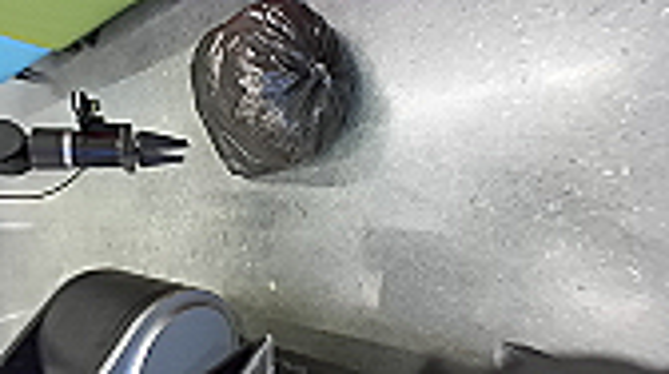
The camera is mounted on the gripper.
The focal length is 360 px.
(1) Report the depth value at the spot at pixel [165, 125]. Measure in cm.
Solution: It's roughly 98.8 cm from the lens.
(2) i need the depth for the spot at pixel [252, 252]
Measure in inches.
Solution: Approximately 30.8 in.
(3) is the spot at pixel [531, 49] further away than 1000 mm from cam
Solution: Nope.
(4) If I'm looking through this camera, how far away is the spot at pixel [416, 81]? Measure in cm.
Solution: Roughly 60.4 cm.
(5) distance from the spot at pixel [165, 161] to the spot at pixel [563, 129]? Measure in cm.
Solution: roughly 61.0 cm
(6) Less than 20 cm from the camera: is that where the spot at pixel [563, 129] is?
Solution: Nope.
